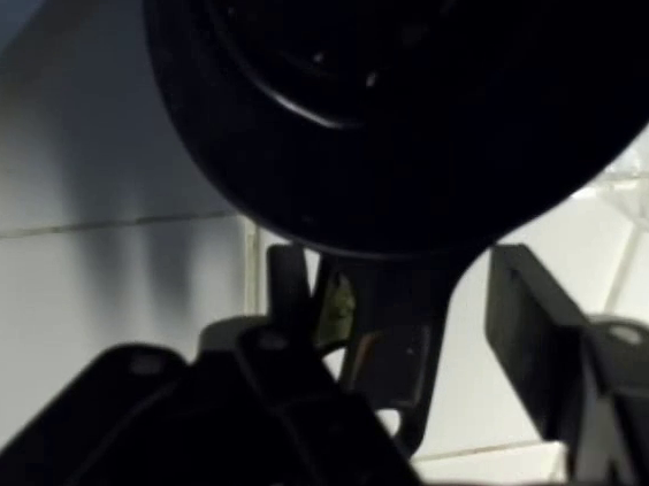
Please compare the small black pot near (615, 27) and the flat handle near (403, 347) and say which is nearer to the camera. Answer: The small black pot
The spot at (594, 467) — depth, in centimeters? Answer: 11.6 cm
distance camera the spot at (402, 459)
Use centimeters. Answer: 9.5 cm
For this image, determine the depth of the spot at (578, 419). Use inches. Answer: 5.3 in
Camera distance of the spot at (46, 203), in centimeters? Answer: 19.6 cm
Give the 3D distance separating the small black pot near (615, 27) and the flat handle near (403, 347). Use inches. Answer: 2.8 in
